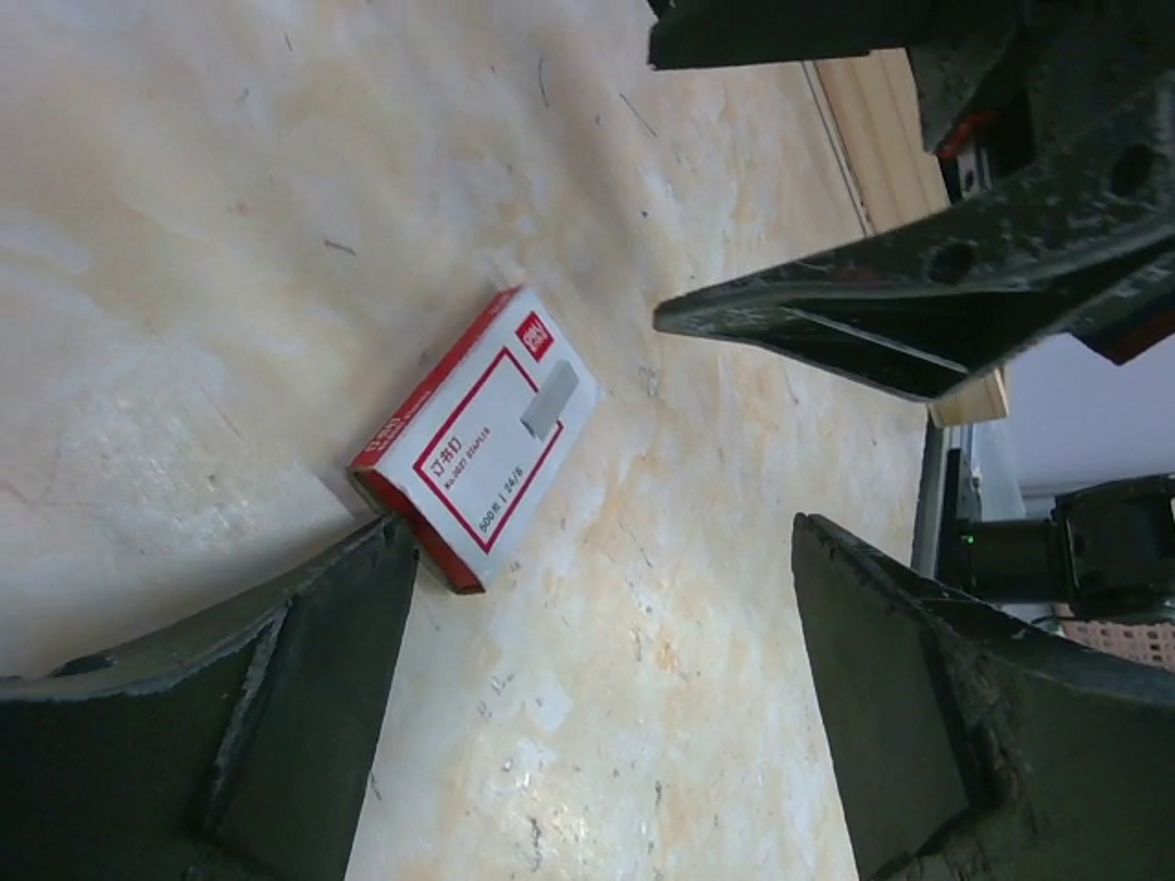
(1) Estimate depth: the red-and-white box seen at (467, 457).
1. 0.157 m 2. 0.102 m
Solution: 1. 0.157 m
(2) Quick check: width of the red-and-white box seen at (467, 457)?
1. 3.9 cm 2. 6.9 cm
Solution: 1. 3.9 cm
